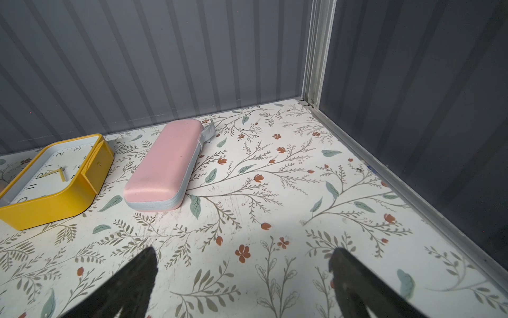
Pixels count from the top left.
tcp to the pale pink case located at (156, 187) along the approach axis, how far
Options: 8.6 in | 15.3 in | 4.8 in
4.8 in
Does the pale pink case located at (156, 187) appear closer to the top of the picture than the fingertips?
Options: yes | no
yes
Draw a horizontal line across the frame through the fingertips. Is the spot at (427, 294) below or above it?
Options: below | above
below
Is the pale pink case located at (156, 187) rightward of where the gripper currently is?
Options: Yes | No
No
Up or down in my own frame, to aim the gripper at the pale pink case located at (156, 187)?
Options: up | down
down
